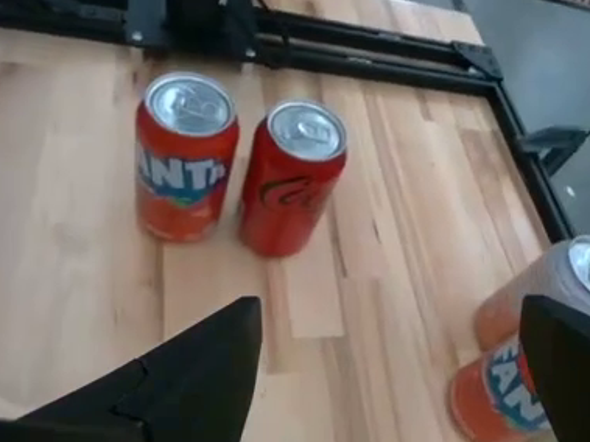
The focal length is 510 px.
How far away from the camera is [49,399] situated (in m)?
0.324

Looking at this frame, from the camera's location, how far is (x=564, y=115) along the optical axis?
2.156 metres

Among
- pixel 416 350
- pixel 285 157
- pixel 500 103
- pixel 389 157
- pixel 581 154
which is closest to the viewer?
pixel 285 157

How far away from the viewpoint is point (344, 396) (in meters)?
0.366

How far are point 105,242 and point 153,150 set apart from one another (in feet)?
0.350

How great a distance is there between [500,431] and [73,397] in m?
0.339

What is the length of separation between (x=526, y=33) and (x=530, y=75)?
1.236 ft

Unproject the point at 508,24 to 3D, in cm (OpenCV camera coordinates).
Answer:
(110.1, -101.7, 251.0)

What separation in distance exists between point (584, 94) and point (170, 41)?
241.1cm

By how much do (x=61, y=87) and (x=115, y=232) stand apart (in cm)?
15.7

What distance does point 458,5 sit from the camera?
2467 millimetres

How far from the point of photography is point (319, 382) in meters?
0.368

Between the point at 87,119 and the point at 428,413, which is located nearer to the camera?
the point at 428,413

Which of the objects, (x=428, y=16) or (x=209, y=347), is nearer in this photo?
(x=209, y=347)

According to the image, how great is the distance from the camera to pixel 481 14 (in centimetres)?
248.7

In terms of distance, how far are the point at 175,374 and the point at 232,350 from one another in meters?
0.016

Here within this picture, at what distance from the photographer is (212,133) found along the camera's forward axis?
12.51 inches

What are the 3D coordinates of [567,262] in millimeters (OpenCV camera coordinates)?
(190, 29, 333)

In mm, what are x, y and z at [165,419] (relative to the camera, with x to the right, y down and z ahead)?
(-16, 25, 64)

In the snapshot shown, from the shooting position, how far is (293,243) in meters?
0.401

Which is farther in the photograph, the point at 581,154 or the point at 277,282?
the point at 581,154

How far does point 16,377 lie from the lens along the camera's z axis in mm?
327

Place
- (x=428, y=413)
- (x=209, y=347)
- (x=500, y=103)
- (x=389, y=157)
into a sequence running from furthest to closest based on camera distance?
(x=500, y=103) → (x=389, y=157) → (x=428, y=413) → (x=209, y=347)
